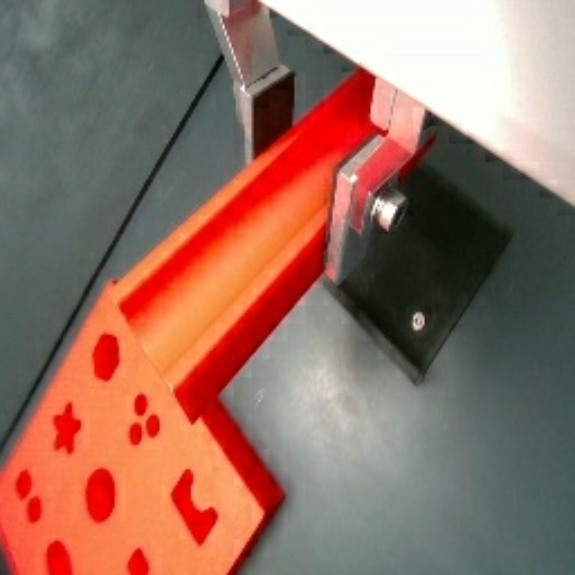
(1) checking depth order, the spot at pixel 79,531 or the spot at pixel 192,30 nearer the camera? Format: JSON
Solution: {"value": "spot at pixel 79,531"}
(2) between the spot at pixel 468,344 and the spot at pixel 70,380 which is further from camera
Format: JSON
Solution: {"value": "spot at pixel 70,380"}
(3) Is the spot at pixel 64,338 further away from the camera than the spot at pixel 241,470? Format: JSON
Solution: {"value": true}
